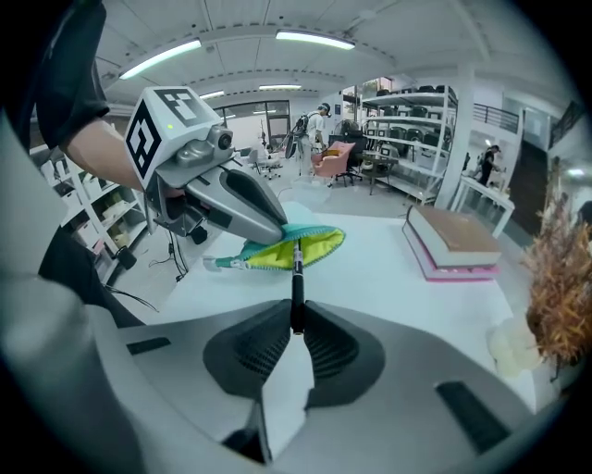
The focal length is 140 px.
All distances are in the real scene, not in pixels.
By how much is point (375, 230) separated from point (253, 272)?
293mm

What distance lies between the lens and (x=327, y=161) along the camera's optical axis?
2.235 meters

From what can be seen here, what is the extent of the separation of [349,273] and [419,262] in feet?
0.520

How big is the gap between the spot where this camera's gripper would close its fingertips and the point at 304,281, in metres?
0.124

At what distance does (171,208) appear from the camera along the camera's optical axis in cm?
12.9

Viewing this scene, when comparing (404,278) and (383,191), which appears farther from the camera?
(383,191)

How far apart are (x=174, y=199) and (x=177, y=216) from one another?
0.020 m

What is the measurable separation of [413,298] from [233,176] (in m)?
0.314

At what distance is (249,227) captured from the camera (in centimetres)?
12.7

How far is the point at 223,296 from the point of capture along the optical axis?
0.673 ft

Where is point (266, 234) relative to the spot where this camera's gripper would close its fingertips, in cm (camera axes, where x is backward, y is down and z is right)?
(-3.0, -5.4, -2.4)

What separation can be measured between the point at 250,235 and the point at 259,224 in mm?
16

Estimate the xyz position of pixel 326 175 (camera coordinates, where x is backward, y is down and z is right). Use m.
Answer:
(-2.384, -1.078, 0.512)

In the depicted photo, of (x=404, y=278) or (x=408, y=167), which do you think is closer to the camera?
(x=404, y=278)

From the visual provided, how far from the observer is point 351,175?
2841 mm

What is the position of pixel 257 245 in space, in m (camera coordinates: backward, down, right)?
(-0.157, 0.012, -0.047)

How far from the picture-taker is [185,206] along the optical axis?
0.440 feet

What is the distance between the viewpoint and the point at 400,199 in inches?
83.90

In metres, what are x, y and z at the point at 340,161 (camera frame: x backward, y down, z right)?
(-2.264, -1.308, 0.750)

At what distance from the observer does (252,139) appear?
458.6 cm

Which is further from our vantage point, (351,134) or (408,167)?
(351,134)

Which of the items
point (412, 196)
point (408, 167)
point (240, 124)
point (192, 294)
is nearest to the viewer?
point (192, 294)

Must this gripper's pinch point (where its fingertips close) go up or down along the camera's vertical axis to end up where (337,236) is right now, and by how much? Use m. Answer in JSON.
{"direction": "up", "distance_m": 0.052}

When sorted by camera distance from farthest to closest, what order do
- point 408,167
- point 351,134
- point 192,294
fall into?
point 351,134
point 408,167
point 192,294

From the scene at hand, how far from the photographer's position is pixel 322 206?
6.717ft

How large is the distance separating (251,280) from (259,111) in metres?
6.061

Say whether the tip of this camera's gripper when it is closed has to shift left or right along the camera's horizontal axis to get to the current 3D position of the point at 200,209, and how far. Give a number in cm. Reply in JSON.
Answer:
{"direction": "left", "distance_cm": 9.0}
